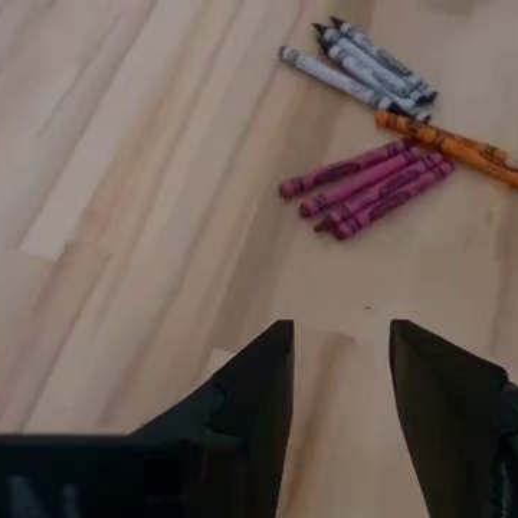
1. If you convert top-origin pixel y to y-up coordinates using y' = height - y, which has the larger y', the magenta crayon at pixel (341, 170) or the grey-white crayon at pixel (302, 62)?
the grey-white crayon
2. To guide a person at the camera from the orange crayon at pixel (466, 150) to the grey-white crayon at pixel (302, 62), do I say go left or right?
left
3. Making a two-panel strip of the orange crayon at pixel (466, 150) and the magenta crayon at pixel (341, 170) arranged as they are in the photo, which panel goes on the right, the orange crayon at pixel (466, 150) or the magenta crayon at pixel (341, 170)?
the orange crayon
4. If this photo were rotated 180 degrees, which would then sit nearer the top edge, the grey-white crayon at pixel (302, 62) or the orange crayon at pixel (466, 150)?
the orange crayon
